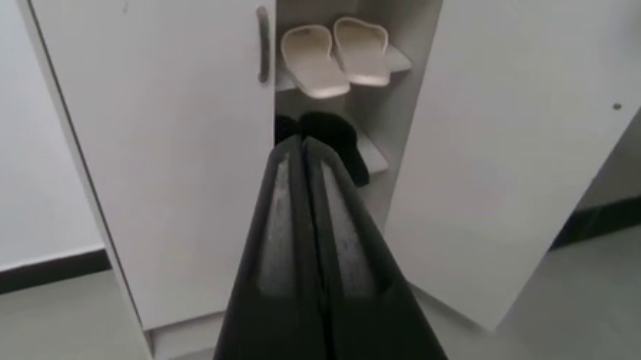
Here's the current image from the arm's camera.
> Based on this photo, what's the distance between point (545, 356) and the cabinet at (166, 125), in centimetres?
Best guess: 106.1 centimetres.
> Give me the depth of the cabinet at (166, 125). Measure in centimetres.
61.2 centimetres, roughly.
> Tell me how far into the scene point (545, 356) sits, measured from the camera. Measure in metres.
1.188 metres, roughly.
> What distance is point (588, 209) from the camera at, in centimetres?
About 131.7 centimetres from the camera.
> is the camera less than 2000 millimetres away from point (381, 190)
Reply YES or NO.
YES
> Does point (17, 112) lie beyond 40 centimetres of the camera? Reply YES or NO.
YES
